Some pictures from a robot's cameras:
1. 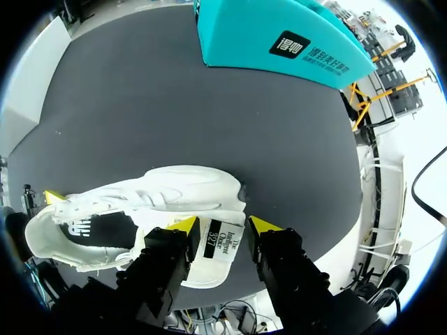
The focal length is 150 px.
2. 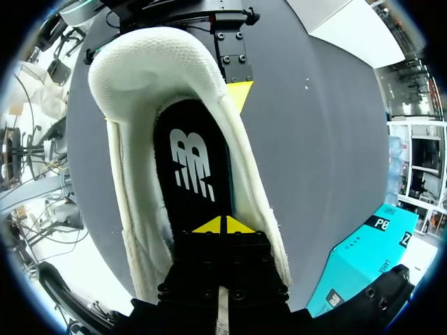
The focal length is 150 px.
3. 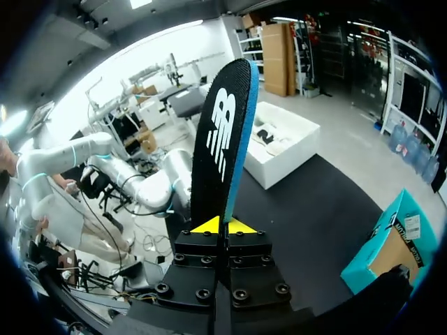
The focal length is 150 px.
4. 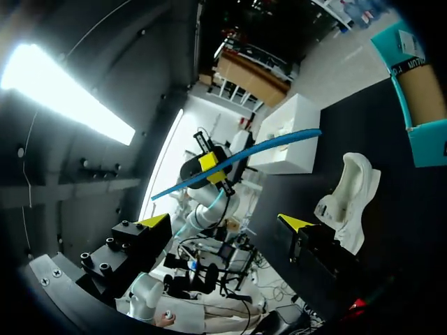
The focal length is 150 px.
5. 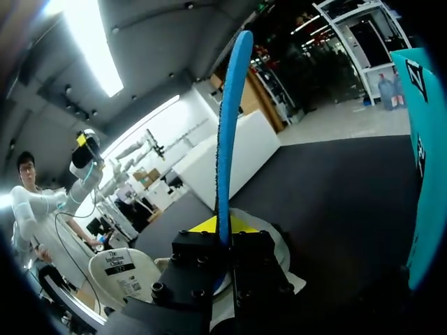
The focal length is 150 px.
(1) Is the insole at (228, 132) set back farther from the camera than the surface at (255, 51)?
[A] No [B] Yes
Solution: [A] No
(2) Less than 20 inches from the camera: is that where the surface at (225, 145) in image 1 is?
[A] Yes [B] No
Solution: [A] Yes
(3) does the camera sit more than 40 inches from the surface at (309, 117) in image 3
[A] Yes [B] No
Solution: [A] Yes
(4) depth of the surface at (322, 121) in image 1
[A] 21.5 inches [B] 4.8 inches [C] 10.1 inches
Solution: [C] 10.1 inches
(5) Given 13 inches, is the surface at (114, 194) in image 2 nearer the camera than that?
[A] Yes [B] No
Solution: [A] Yes
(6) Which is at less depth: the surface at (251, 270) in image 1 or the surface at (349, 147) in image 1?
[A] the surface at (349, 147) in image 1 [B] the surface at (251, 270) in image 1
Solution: [B] the surface at (251, 270) in image 1
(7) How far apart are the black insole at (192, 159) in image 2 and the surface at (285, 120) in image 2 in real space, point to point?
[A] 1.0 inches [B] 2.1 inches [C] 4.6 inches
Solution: [C] 4.6 inches
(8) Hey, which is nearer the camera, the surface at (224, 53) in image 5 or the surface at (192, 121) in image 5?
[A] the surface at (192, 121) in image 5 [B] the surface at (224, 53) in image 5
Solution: [B] the surface at (224, 53) in image 5
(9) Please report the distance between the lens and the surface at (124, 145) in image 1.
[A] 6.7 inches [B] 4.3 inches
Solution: [A] 6.7 inches
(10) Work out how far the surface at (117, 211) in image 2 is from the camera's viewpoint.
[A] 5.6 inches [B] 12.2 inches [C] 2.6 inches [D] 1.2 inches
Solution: [A] 5.6 inches
